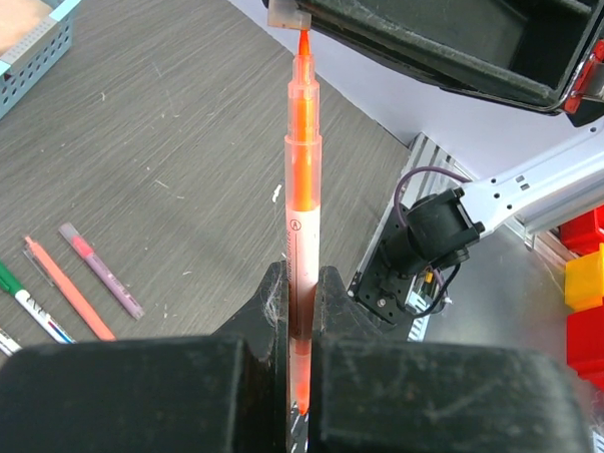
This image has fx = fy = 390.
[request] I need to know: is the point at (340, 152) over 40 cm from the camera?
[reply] yes
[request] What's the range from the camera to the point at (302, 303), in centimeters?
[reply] 10.9 cm
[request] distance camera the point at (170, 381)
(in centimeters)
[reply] 3.3 cm
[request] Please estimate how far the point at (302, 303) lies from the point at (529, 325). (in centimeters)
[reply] 68.3 cm
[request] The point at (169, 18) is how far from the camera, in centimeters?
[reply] 59.7 cm
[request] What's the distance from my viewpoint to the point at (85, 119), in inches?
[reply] 18.0 in
